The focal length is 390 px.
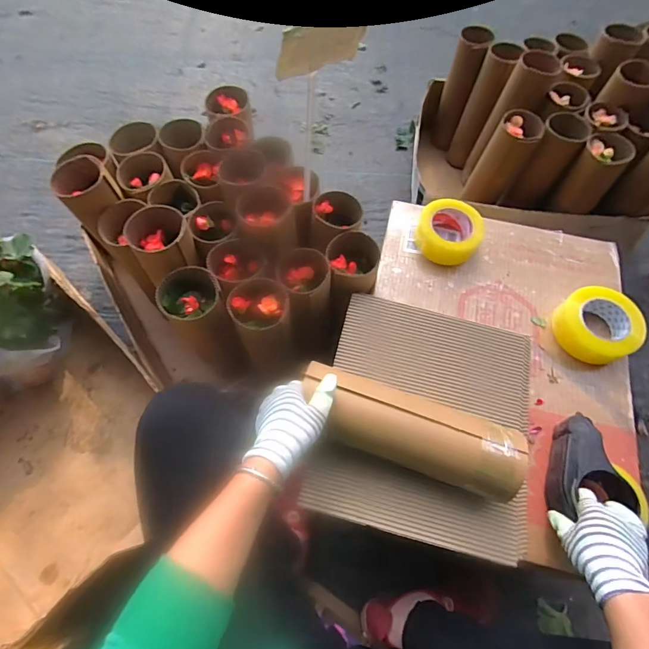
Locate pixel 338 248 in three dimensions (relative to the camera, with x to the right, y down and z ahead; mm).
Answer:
(25, -135, 694)

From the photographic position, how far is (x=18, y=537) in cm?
78.9

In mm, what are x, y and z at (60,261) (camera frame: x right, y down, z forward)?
(-723, -172, 1068)

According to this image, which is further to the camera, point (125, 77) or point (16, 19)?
point (16, 19)

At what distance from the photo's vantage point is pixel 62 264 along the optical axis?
1069 mm

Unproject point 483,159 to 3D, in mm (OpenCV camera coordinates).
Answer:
(389, -404, 958)

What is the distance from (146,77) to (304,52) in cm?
116.0

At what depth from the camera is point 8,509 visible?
0.807 meters

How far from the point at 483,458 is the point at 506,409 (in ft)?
0.523

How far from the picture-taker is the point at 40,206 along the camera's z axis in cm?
114.9

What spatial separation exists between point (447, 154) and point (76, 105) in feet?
4.020

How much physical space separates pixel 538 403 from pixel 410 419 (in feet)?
0.872

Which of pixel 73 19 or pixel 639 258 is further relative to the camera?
pixel 73 19

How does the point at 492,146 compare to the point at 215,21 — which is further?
the point at 215,21

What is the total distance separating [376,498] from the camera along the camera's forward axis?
58.6 centimetres

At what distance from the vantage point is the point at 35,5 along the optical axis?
1526 millimetres

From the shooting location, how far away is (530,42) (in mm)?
972

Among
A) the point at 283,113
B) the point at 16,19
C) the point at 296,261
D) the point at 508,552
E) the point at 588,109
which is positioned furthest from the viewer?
the point at 16,19

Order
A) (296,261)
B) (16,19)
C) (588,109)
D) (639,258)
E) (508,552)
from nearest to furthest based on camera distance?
1. (508,552)
2. (296,261)
3. (588,109)
4. (639,258)
5. (16,19)

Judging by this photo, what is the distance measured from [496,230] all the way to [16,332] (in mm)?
971

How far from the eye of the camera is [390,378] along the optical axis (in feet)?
2.142

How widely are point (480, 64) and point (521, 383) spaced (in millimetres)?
841

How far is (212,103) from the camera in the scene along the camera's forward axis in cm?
85.2
